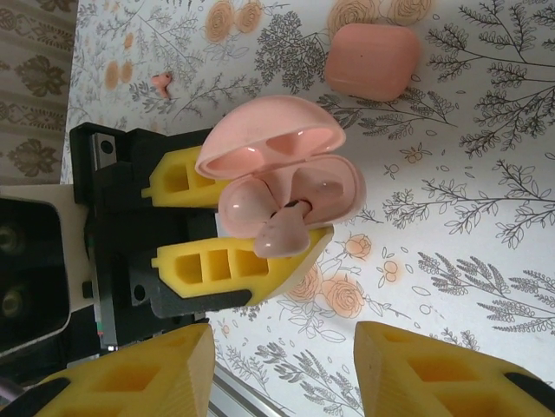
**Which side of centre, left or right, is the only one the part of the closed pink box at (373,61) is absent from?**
left

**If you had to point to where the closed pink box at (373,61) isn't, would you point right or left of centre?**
left

